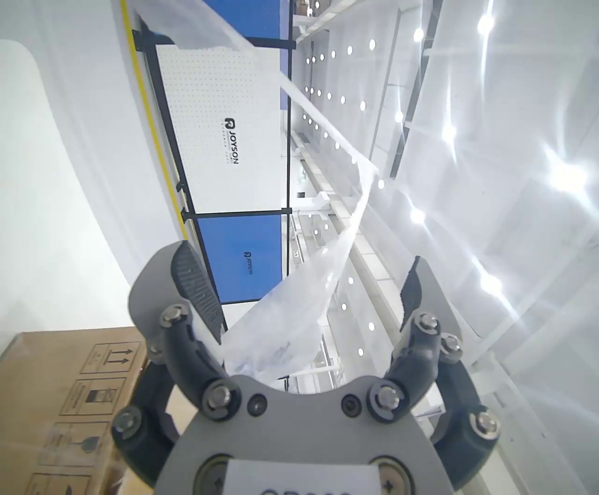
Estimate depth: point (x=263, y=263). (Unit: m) Point (x=263, y=263) sits about 3.1 m away.
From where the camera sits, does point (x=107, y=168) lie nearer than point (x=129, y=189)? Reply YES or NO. YES.
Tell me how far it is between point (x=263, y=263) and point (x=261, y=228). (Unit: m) Looks like 0.6 m.
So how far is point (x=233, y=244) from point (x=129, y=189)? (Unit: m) That's roughly 1.4 m.
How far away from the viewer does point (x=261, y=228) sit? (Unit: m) Point (x=261, y=228) sits about 2.7 m away.
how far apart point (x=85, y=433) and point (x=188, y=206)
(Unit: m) That's roughly 2.6 m.
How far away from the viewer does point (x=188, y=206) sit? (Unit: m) 2.4 m.
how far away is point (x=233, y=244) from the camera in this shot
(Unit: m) I'd say 2.8 m.
